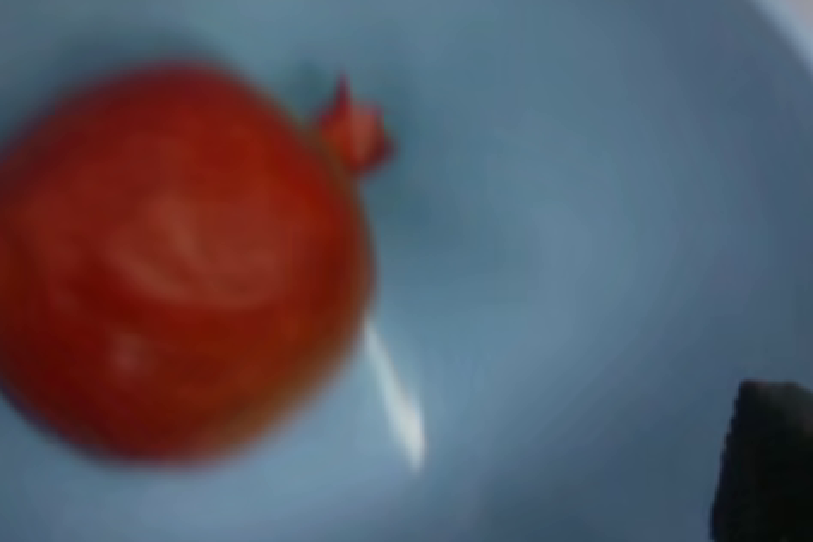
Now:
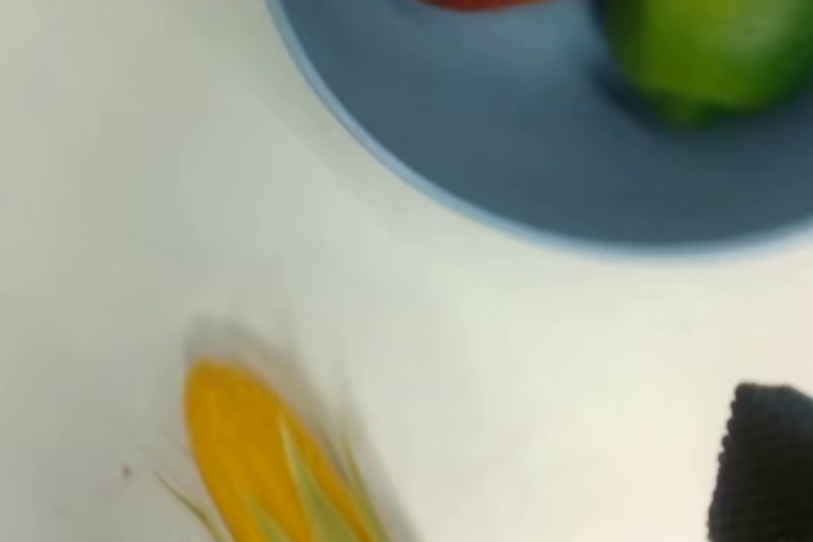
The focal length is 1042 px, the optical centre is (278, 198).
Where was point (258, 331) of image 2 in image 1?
out of view
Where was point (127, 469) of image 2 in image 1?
out of view
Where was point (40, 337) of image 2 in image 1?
out of view
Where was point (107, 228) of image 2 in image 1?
out of view
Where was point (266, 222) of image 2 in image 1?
out of view
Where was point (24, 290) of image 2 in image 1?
out of view
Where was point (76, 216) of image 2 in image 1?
out of view
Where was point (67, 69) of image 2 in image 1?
out of view
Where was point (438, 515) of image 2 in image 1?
out of view
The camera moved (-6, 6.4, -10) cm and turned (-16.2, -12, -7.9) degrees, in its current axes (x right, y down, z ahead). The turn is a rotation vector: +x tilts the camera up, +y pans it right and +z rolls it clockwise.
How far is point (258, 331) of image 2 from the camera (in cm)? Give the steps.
In image 1: out of view, so can't triangulate
Depth by eye ~ 34.3 cm
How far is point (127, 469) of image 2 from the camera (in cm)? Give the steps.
In image 1: out of view, so can't triangulate
Depth by eye ~ 34.7 cm
